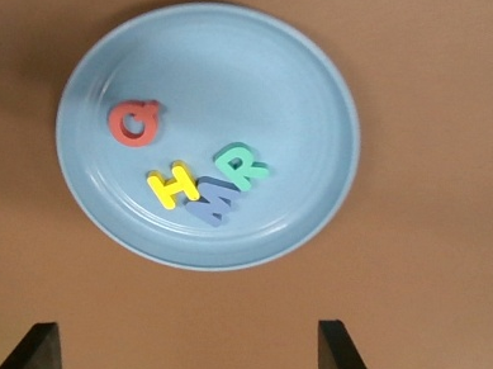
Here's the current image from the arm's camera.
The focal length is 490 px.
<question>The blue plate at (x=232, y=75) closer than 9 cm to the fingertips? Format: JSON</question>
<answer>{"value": false}</answer>
